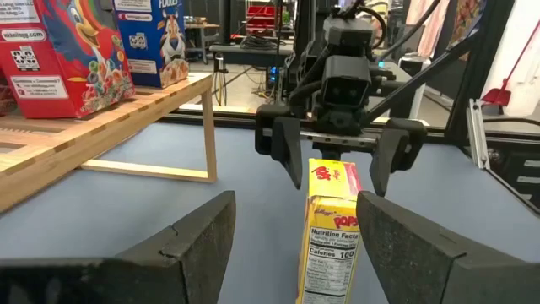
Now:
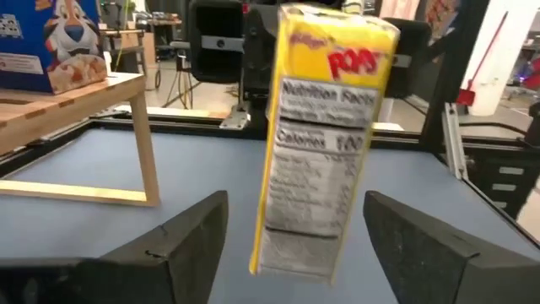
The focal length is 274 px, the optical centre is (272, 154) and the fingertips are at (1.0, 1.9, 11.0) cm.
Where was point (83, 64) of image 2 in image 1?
[176, 66]
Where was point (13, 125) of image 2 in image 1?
[150, 108]
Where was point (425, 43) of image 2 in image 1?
[449, 45]
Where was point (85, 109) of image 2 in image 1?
[181, 99]
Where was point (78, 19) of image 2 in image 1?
[176, 33]
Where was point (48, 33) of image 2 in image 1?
[161, 44]
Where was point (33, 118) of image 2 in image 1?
[158, 103]
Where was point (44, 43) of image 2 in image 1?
[159, 52]
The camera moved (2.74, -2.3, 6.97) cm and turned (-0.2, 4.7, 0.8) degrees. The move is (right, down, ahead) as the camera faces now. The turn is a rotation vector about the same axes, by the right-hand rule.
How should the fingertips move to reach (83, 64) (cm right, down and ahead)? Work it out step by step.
Match in image 1: (176, 66)
Lens distortion: small
Without the rotation = (176, 66) rotated by (0.2, -4.7, -0.8) degrees = (149, 64)
Disparity in x = 149 − 83 = 66 px
Pixels from centre = 149 − 272 = -123 px
Depth = (focal length × move right − pixels from centre × move ahead) ÷ disparity = (274 × 2.74 − (-123) × 6.97) ÷ 66 = (750.76 − (-857.31)) ÷ 66 = 1608.07 ÷ 66 = 24.4 cm
Right of the camera ≈ -17.1 cm
Down from the camera ≈ -8.1 cm
From the fingertips = (right, down, depth) − fingertips = (-17.1, -8.1, 24.4) − (1.0, 1.9, 11.0) = (-18.1, -10.0, 13.4) cm
Between the fingers? no
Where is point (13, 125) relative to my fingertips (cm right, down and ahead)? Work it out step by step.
Match in image 1: (150, 108)
Lens distortion: small
Without the rotation = (150, 108) rotated by (0.2, -4.7, -0.8) degrees = (121, 107)
Disparity in x = 121 − 13 = 108 px
Pixels from centre = 121 − 272 = -151 px
Depth = (focal length × move right − pixels from centre × move ahead) ÷ disparity = (274 × 2.74 − (-151) × 6.97) ÷ 108 = (750.76 − (-1052.47)) ÷ 108 = 1803.23 ÷ 108 = 16.7 cm
Right of the camera ≈ -16.0 cm
Down from the camera ≈ -1.8 cm
From the fingertips = (right, down, depth) − fingertips = (-16.0, -1.8, 16.7) − (1.0, 1.9, 11.0) = (-17.0, -3.7, 5.7) cm
Between the fingers? no
